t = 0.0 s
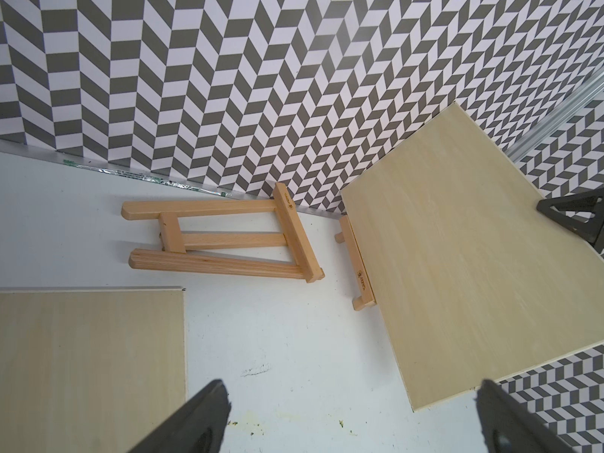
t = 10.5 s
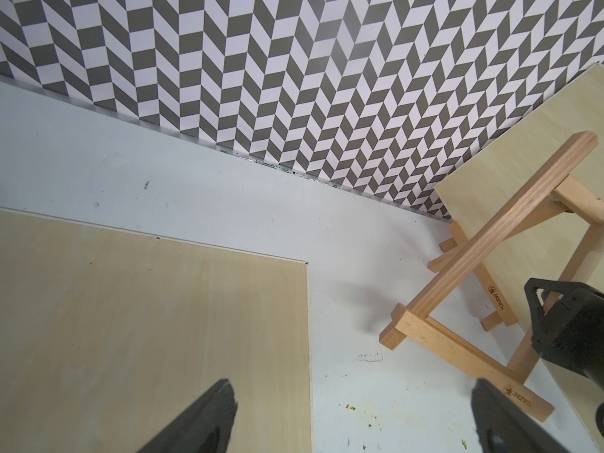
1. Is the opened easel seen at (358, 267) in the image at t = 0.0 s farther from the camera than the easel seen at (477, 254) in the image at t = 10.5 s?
yes
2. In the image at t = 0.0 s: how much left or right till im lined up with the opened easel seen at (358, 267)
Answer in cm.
right 5.6 cm
